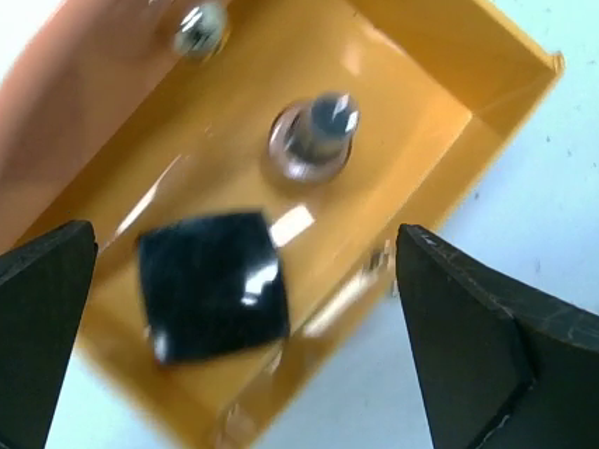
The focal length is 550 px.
Query: How far to the side of the end effector does the orange drawer at <427, 16> lie, in cm? Format: JSON Positive means right.
Result: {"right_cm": 8.4}
Query: Distance from the jaw tips to the upright gold lipstick at <314, 132> along the approach axis, in cm? Format: JSON
Result: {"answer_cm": 5.4}
Query: Report the distance the orange drawer at <427, 16> lies ahead of the fingertips along the gripper's heading. [cm] Format: JSON
Result: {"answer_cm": 14.4}
Query: Are the gripper fingertips closer than 16 cm to the black square compact at <212, 286>? Format: JSON
Result: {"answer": true}
